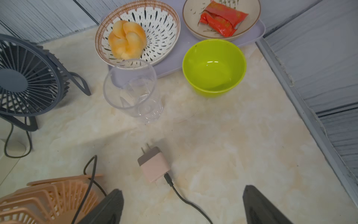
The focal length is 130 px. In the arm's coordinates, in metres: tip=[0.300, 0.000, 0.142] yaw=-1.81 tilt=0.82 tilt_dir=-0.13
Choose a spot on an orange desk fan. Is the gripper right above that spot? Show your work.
Orange desk fan: at (49, 200)
Spot straight below the gripper: (186, 178)
Error right in the picture ≈ -0.138 m
Error up in the picture ≈ -0.015 m
Picture right, in the arm's axes = (cos(yaw), sin(yaw)) = (cos(-1.81), sin(-1.81)) = (-0.237, -0.972)
Picture up, in the arm's axes = (-sin(yaw), cos(yaw)) = (0.972, -0.237)
Move = error right × picture right + error up × picture up = -0.138 × (-0.237, -0.972) + (-0.015) × (0.972, -0.237) = (0.018, 0.138) m
New position = tip + move = (0.300, 0.000) + (0.018, 0.138) = (0.318, 0.138) m
Length of the move = √(0.018² + 0.138²) = 0.139 m
Lined up (within 0.02 m)? 0.139 ≥ 0.02, so no
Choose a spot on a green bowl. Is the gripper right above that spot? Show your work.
Green bowl: at (214, 67)
Spot straight below the gripper: (186, 178)
Error right in the picture ≈ 0.063 m
Error up in the picture ≈ 0.209 m
Picture right, in the arm's axes = (cos(yaw), sin(yaw)) = (cos(-1.81), sin(-1.81)) = (-0.237, -0.972)
Picture up, in the arm's axes = (-sin(yaw), cos(yaw)) = (0.972, -0.237)
Move = error right × picture right + error up × picture up = 0.063 × (-0.237, -0.972) + 0.209 × (0.972, -0.237) = (0.188, -0.111) m
New position = tip + move = (0.300, 0.000) + (0.188, -0.111) = (0.488, -0.111) m
Length of the move = √(0.188² + (-0.111)²) = 0.218 m
Lined up (within 0.02 m)? 0.218 ≥ 0.02, so no
